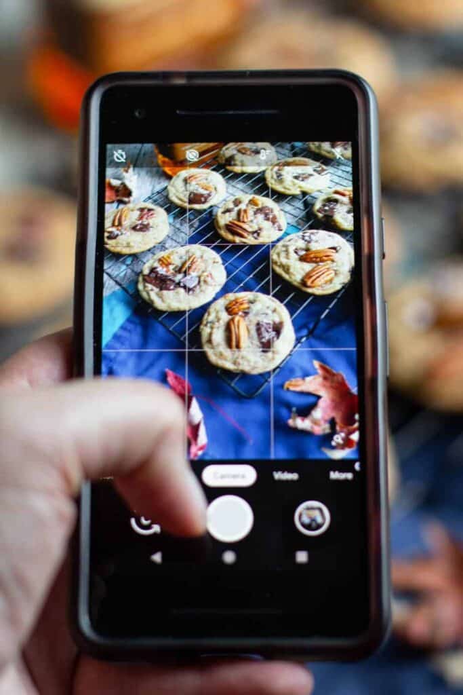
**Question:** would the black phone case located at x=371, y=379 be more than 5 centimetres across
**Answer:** yep

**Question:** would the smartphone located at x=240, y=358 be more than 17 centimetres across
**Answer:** nope

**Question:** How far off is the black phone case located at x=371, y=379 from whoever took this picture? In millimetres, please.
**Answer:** 298 millimetres

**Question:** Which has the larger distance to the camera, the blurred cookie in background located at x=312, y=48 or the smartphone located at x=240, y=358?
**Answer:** the blurred cookie in background

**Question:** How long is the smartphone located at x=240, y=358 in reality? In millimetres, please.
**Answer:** 153 millimetres

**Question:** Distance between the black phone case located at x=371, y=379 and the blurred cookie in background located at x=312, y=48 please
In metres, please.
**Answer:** 0.236 metres

